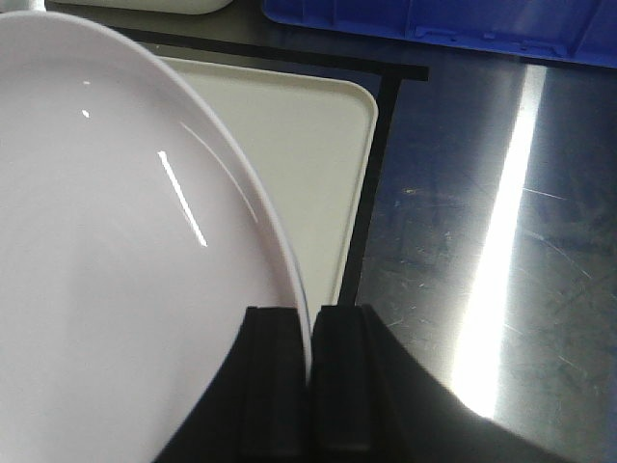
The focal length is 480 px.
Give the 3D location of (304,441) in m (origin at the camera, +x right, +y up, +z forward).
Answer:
(-0.001, -0.036, 0.078)

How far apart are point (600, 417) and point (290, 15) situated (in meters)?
0.390

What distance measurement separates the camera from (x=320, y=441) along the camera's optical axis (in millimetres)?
78

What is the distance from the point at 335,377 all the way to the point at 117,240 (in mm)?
111

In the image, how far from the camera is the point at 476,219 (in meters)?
0.336

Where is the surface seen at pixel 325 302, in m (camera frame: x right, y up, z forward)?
(0.012, -0.057, 0.320)

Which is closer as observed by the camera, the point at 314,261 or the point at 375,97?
the point at 314,261

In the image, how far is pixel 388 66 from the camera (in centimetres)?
42.0

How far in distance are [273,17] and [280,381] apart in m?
0.424

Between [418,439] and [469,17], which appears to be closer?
[418,439]

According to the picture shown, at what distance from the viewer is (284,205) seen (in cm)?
34.8

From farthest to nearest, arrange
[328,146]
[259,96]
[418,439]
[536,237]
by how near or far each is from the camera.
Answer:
[259,96] > [328,146] > [536,237] > [418,439]

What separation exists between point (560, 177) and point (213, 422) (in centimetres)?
34.5

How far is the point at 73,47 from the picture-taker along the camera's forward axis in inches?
5.91

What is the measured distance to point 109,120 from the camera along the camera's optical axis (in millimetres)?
166

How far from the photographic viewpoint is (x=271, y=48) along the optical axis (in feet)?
1.450

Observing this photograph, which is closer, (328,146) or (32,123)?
(32,123)

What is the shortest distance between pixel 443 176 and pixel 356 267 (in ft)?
0.330

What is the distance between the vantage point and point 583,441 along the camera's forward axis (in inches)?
10.35

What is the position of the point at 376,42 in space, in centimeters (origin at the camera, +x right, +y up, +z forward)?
(6.3, 15.8, 43.7)

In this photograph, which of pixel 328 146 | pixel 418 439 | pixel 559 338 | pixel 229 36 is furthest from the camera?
pixel 229 36

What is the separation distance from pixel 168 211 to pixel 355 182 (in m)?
0.207

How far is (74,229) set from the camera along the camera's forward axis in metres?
0.174
